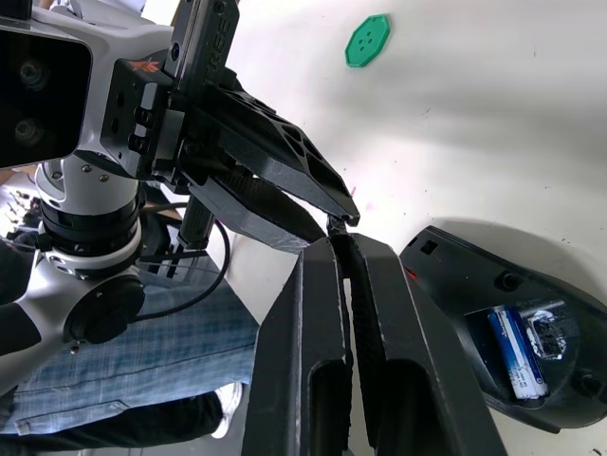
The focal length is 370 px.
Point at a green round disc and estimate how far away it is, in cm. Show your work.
Position in the image: (367, 41)
Edge pixels: (346, 62), (389, 19)
Apparent size = √((389 − 346)² + (62 − 19)²) = 61 px
Actual size ≈ 4.6 cm
Depth = focal length × actual size / apparent size = 370 × 4.6 / 61 = 27.9 cm
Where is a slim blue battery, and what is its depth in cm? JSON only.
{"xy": [517, 351], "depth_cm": 14.5}
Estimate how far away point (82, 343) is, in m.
0.33
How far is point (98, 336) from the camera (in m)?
0.31
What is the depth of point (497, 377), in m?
0.15
